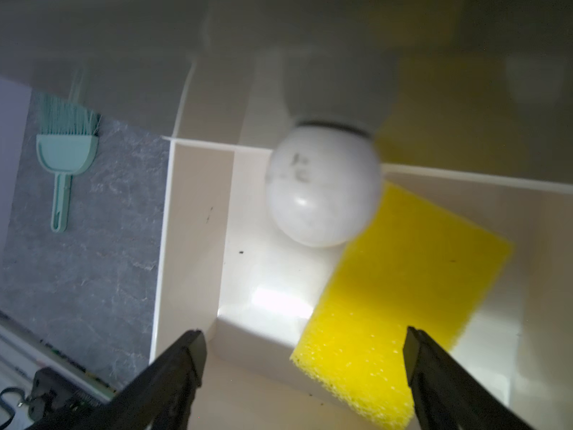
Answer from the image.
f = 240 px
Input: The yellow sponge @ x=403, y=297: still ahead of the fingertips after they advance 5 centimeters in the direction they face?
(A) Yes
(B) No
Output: (B) No
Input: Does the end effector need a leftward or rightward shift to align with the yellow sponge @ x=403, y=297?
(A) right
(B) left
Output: (A) right
